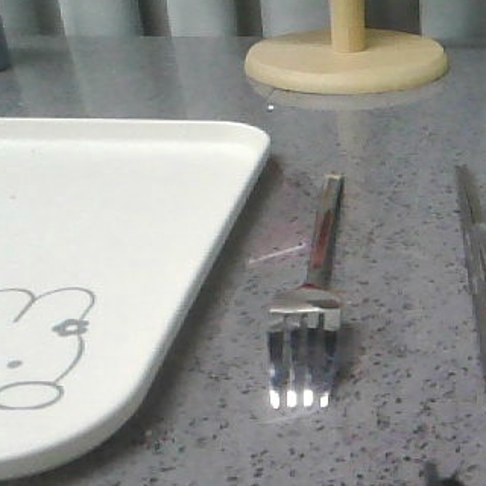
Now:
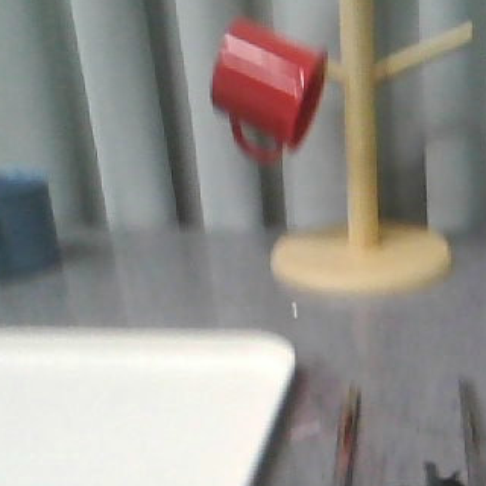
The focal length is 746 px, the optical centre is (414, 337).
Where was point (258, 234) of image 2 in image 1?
[231, 41]
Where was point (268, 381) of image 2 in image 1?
[239, 166]
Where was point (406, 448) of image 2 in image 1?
[394, 225]
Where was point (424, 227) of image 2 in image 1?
[417, 33]
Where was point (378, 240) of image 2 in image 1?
[365, 43]
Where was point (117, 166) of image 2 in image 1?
out of view
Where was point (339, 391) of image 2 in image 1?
[319, 178]
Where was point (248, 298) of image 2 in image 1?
[219, 97]
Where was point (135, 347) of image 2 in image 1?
[90, 132]
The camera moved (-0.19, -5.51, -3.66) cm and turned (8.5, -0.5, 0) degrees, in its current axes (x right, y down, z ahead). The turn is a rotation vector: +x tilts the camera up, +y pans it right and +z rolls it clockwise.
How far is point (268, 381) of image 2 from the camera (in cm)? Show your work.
Match in image 1: (239, 166)
Lens distortion: small
With the camera's turn undone = (239, 166) rotated by (-8.5, 0.5, 0) degrees = (250, 280)
Shift in y = 280 - 381 = -101 px
Pixels from centre = 280 - 337 = -57 px
Depth = (focal length * move down - pixels from centre * move ahead) / shift = (746 * (-5.51) - (-57) * (-3.66)) / (-101) = (-4110.46 - 208.62) / (-101) = -4319.08 / (-101) = 42.8 cm
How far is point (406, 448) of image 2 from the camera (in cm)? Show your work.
Match in image 1: (394, 225)
Lens distortion: small
With the camera's turn undone = (394, 225) rotated by (-8.5, 0.5, 0) degrees = (401, 337)
Shift in y = 337 - 448 = -111 px
Pixels from centre = 337 - 337 = 0 px
Depth = (focal length * move down - pixels from centre * move ahead) / shift = (746 * (-5.51) - 0 * (-3.66)) / (-111) = (-4110.46 - 0) / (-111) = -4110.46 / (-111) = 37.0 cm
